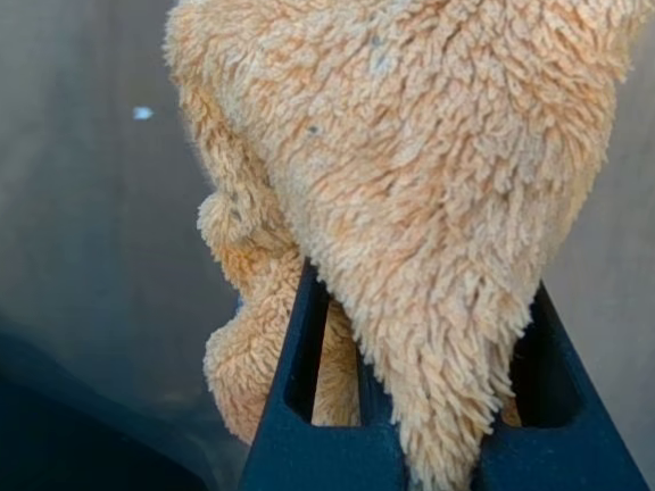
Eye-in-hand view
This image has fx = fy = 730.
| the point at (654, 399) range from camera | 51.7 centimeters |
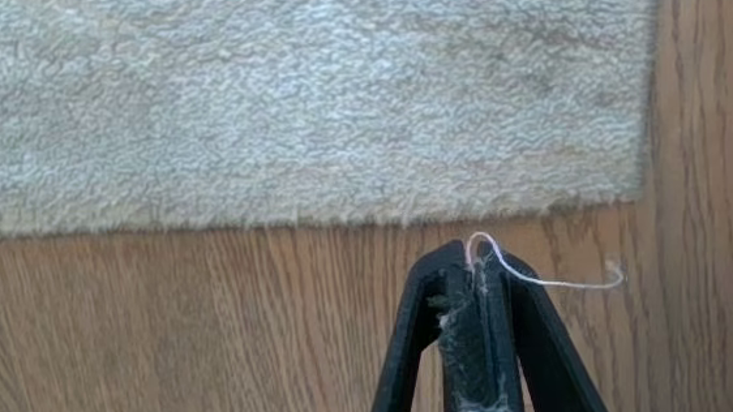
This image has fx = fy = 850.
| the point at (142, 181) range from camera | 44.7 centimeters |
